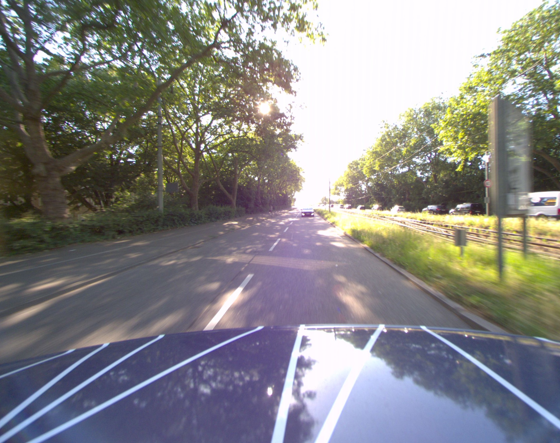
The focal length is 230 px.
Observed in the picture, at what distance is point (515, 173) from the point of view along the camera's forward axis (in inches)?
132

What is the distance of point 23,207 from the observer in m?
23.1

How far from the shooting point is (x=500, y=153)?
10.7ft

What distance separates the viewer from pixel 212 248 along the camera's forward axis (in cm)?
1062

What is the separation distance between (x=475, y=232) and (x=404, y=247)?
378 inches

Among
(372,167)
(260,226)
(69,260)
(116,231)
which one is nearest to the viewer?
(69,260)

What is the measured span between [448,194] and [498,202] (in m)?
38.4

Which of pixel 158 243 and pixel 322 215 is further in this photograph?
pixel 322 215

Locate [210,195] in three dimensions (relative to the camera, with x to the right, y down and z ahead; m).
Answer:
(-9.49, -3.70, 33.61)

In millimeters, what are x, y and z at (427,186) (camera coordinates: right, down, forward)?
(28789, -6758, 42630)

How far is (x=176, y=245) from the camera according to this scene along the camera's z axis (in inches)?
441

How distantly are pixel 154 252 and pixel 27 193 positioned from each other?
19.0m

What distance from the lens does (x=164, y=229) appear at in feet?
54.3

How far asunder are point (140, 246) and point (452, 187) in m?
40.6

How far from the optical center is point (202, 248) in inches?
424

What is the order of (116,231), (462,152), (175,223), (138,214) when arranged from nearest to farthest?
(116,231) < (138,214) < (175,223) < (462,152)

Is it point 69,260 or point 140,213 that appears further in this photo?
point 140,213

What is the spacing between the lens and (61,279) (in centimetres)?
646

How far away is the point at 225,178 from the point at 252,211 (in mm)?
11935

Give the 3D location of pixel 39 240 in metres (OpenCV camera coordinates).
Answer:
(-8.55, 0.66, 9.42)

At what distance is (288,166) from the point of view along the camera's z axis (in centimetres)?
4490

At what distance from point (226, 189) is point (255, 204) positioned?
12890mm

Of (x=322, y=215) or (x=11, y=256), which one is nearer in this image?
(x=11, y=256)
